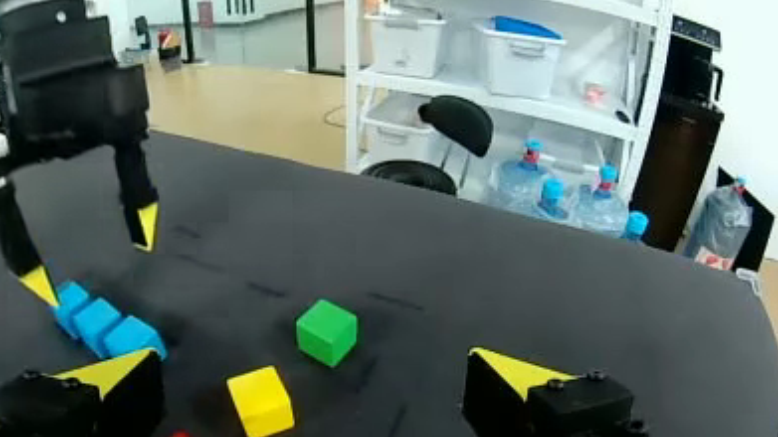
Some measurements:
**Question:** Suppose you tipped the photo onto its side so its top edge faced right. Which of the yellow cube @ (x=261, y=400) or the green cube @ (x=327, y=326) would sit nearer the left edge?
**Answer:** the yellow cube

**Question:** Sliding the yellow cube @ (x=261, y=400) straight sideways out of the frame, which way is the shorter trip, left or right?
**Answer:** left

